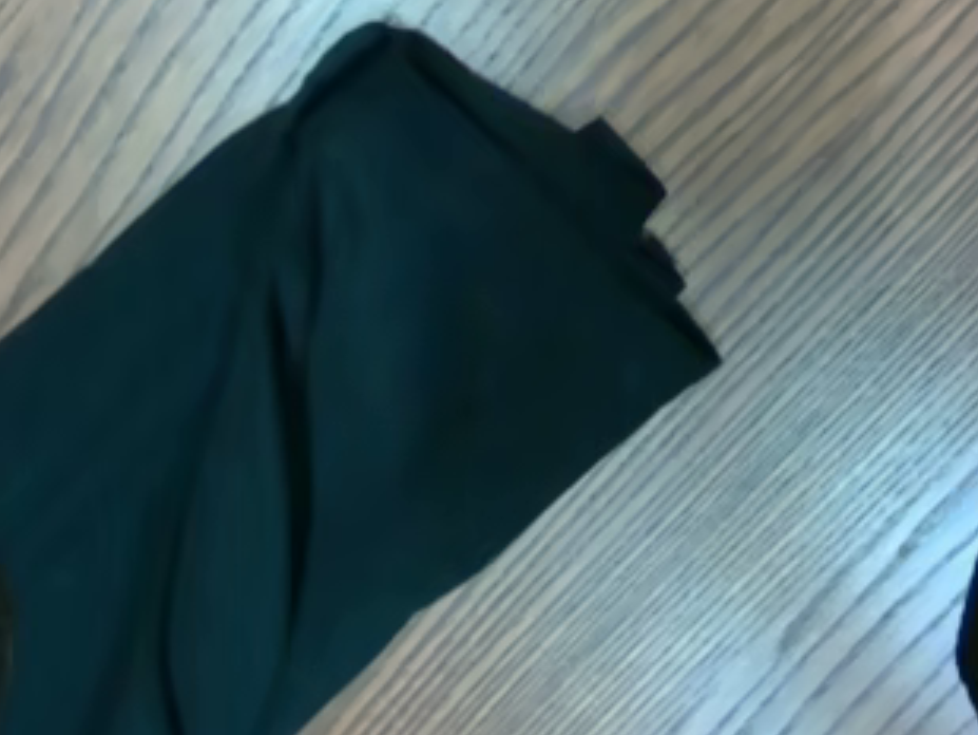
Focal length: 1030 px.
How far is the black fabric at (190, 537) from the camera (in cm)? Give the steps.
Real size ≈ 14.7 cm
Edge pixels: (19, 331), (325, 699)
Apparent size = sqrt((325 - 19)^2 + (699 - 331)^2) = 479 px
Distance = focal length * real size / apparent size = 1030 * 14.7 / 479 = 31.6 cm
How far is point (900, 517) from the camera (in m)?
0.302
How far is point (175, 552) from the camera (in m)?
0.312
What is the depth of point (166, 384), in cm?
30.3
